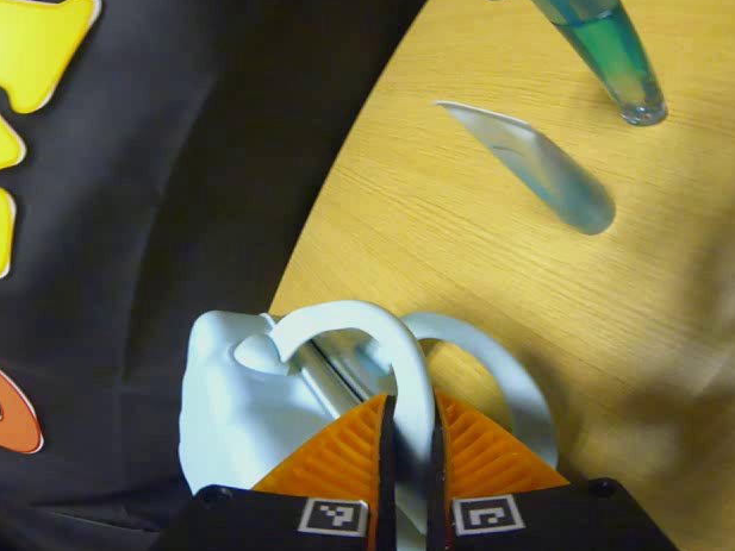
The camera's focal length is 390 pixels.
Estimate the distance that separates pixel 673,396 and pixel 176,295.
A) 47.6 centimeters B) 70.0 centimeters
A) 47.6 centimeters
how far away is pixel 180,475 from the camera in this shot
A) 24.1 centimeters B) 35.9 centimeters C) 79.6 centimeters D) 53.4 centimeters
D) 53.4 centimeters
Tell me how far into the scene pixel 702,446 sits, measured from the camera.
A) 12.8 centimeters B) 3.7 centimeters C) 6.9 centimeters
A) 12.8 centimeters
Distance from camera to pixel 110,365 minus distance to pixel 305,499: what is it?
A) 56.1 centimeters B) 32.5 centimeters C) 18.8 centimeters
B) 32.5 centimeters
I need to know which of pixel 176,295 and pixel 474,160 is farther from the camera.
A) pixel 474,160 B) pixel 176,295
B) pixel 176,295
What distance separates pixel 474,160 from pixel 180,475?
A) 71.8 centimeters B) 39.7 centimeters
A) 71.8 centimeters
